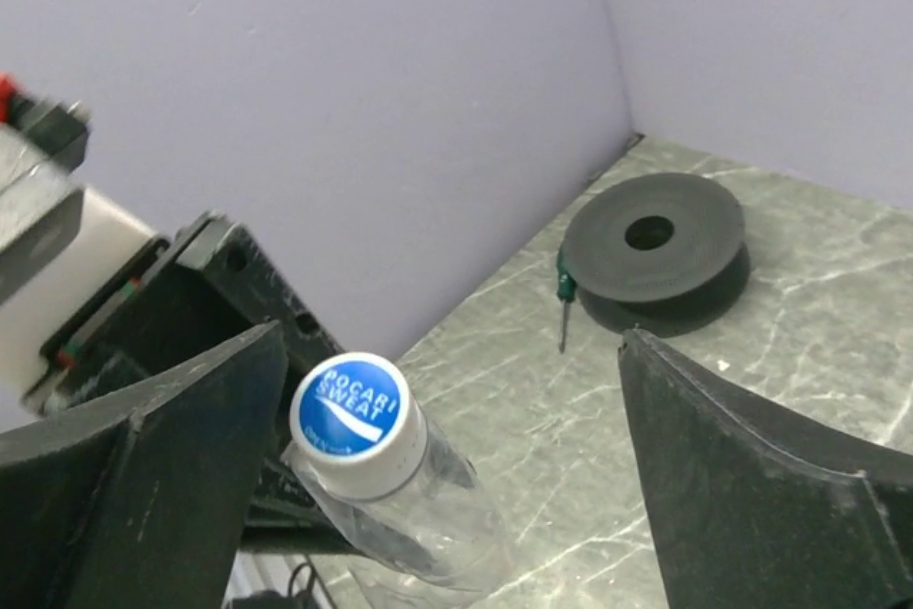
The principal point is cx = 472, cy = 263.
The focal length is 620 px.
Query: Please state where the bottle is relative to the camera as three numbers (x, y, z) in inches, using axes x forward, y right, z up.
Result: 5.9, -0.8, -2.1
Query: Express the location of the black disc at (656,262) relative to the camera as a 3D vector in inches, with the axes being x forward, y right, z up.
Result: 25.9, 7.7, 0.0
